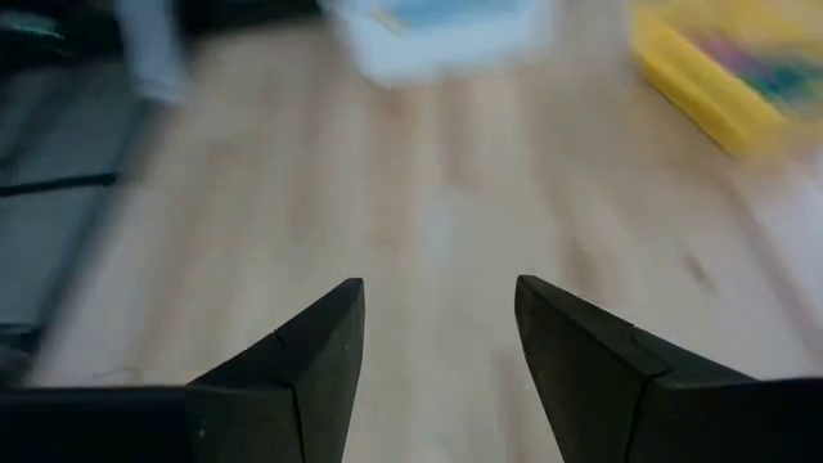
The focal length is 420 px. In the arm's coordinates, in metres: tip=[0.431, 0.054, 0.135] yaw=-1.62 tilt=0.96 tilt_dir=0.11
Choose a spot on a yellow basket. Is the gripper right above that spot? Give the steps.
Yellow basket: pixel (743, 120)
Where the gripper would land: (487, 407)
Offset right in the image ≈ 0.189 m
Offset up in the image ≈ 0.168 m
Image right, in the arm's axes = (cos(yaw), sin(yaw)) = (cos(-1.62), sin(-1.62)) = (-0.049, -0.999)
Image up, in the arm's axes = (-sin(yaw), cos(yaw)) = (0.999, -0.049)
Move = offset right * image right + offset up * image up = 0.189 * (-0.049, -0.999) + 0.168 * (0.999, -0.049) = (0.159, -0.197) m
Goal = tip + move = (0.431, 0.054) + (0.159, -0.197) = (0.590, -0.143) m
Distance to move = sqrt(0.159^2 + (-0.197)^2) = 0.253 m
Lined up (within 0.02 m)? 0.253 >= 0.02, so no
